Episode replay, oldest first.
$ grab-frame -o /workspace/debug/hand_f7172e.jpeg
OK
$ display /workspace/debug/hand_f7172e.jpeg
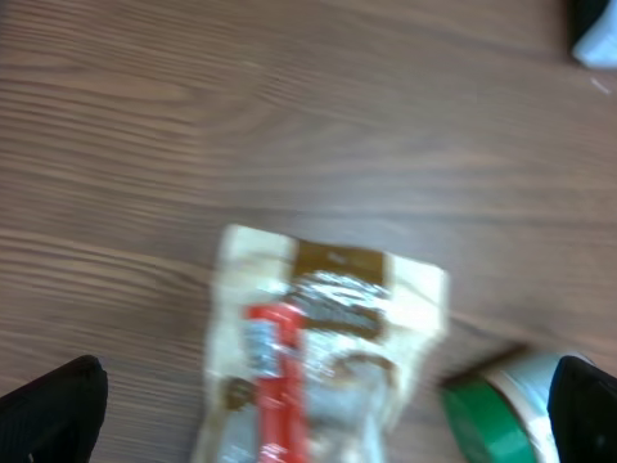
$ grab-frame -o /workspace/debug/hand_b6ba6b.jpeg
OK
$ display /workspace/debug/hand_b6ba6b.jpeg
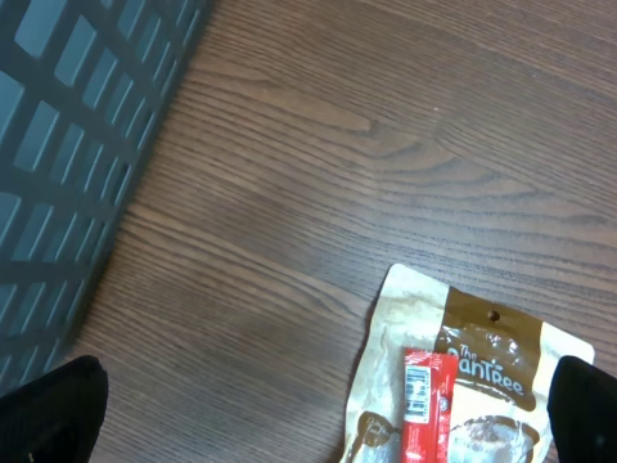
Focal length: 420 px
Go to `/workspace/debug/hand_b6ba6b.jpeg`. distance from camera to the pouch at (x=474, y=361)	26.5 cm
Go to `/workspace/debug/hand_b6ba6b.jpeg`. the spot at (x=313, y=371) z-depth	28.7 cm
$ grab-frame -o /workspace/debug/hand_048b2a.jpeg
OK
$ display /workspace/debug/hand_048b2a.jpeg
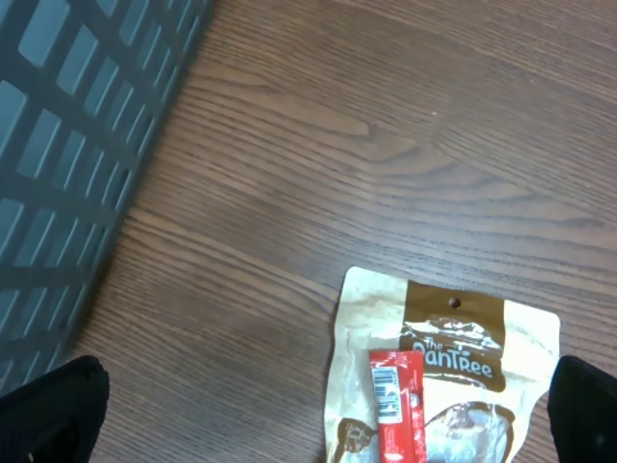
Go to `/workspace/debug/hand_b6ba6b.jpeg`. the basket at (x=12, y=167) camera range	15.5 cm
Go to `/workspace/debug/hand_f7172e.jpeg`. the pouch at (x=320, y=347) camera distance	26.1 cm
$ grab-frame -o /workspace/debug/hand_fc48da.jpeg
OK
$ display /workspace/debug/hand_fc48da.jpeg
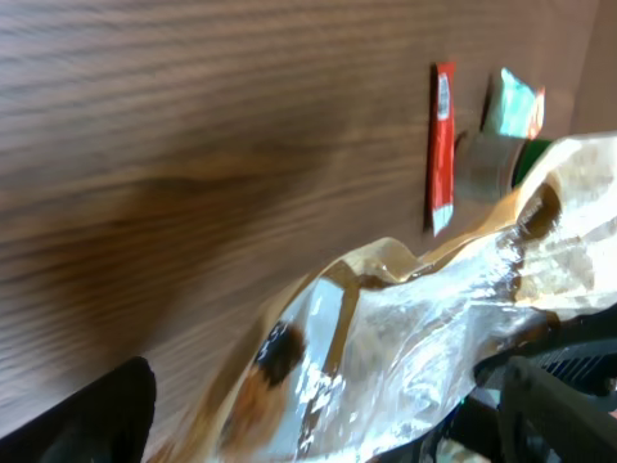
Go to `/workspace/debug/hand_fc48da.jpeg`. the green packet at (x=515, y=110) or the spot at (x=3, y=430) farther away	The green packet at (x=515, y=110)
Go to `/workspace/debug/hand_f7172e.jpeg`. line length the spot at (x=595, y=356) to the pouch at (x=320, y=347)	20.8 cm
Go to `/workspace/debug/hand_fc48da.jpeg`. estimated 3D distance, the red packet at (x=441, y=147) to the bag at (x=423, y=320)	25.2 cm
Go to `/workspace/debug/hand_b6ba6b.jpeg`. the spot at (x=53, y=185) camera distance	18.4 cm
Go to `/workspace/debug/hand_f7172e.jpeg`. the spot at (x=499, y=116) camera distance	31.3 cm
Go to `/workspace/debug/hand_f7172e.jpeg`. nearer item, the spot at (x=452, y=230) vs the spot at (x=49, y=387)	The spot at (x=49, y=387)
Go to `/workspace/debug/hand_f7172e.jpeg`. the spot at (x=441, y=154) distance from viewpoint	30.7 cm
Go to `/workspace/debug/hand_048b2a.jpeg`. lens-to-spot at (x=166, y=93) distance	27.9 cm
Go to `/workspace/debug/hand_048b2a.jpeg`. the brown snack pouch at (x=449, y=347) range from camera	26.9 cm
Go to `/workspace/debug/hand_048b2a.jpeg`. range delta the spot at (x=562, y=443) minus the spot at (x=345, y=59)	-23.4 cm
